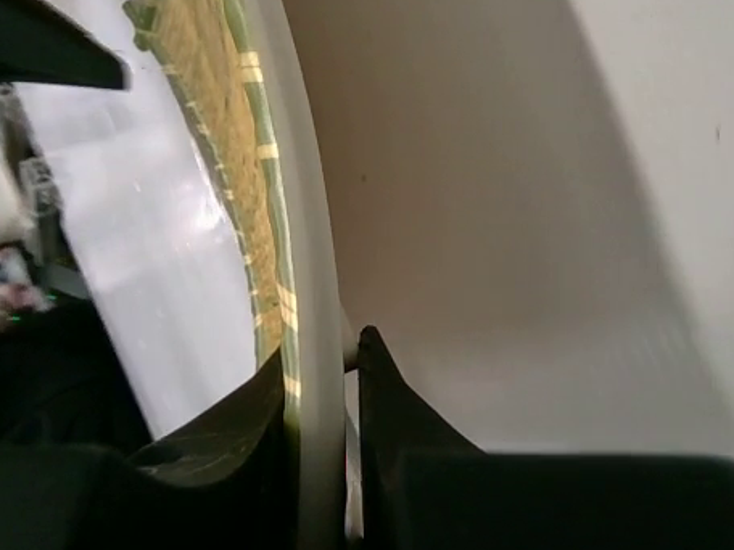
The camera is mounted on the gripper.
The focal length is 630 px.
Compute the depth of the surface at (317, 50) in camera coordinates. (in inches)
7.9 in.
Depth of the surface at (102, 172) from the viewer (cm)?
49.8 cm.
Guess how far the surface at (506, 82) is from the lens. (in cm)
14.7 cm.
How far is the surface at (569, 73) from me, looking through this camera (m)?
0.133 m.
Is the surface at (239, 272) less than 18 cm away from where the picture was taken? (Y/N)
N.
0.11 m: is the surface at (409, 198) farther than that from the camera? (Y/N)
Y.
